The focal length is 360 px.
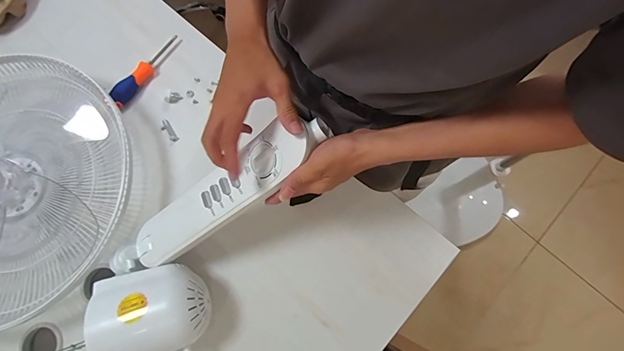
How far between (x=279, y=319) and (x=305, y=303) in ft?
0.15

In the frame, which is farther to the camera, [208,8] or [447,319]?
[208,8]

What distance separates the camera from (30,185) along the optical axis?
599 mm

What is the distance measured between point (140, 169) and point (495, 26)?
0.59 m

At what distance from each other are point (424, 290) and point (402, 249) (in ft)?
0.23

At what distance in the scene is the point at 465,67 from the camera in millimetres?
289

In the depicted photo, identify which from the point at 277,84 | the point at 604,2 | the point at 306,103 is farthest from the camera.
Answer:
the point at 306,103

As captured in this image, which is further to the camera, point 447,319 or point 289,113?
point 447,319

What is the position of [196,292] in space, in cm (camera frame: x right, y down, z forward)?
(-16.2, 16.4, 51.1)

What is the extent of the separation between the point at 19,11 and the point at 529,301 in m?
1.63

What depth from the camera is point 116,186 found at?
62.6 cm

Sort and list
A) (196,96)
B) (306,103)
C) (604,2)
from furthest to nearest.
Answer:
(196,96) → (306,103) → (604,2)

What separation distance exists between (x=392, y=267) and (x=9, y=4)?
0.86 metres

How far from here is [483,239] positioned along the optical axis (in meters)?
1.33

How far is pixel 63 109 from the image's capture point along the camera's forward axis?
0.62m

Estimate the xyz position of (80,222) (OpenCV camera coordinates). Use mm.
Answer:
(-378, 76, 588)

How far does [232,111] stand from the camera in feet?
1.29

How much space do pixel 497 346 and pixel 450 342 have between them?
161 millimetres

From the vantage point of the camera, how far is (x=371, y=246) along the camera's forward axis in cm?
60.2

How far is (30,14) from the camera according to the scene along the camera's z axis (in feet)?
2.32

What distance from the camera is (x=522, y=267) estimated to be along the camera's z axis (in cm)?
128.5

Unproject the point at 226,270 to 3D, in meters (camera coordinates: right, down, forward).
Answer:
(-0.137, 0.151, 0.584)
